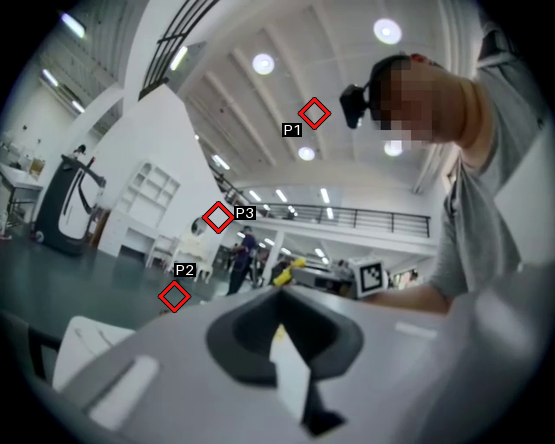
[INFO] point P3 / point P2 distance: 2.47 m
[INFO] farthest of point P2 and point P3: Point P3
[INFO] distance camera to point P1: 3.80 m
